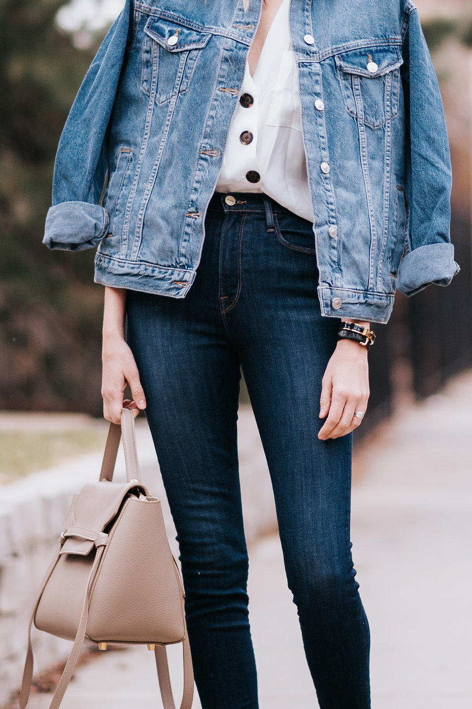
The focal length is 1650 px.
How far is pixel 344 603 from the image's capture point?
290 cm

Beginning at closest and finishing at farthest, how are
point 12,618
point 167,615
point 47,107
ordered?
point 167,615 < point 12,618 < point 47,107

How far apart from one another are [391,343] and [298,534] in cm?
1156

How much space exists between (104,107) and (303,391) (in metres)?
0.62

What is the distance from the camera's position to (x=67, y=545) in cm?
291

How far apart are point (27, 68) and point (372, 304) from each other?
22.5 ft

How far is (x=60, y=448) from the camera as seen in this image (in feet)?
22.3

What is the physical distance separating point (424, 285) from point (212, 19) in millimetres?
608

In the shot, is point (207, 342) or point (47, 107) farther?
point (47, 107)

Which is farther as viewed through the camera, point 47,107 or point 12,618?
point 47,107

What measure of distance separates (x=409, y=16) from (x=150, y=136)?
542 mm

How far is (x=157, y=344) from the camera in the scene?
9.51 feet

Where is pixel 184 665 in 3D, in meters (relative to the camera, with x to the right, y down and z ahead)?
(-0.09, 0.56, 3.03)

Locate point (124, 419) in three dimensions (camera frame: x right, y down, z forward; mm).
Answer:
(-198, 115, 2961)

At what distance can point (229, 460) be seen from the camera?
9.72ft

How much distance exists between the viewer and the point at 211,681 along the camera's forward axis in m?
2.98

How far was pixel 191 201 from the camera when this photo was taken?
2827 mm

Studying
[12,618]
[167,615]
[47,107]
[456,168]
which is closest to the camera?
[167,615]

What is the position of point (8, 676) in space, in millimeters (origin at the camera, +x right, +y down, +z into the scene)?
(-650, 915, 4841)

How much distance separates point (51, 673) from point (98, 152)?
2594mm

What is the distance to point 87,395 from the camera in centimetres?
1079

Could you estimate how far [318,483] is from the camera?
9.40 feet

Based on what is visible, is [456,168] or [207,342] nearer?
[207,342]
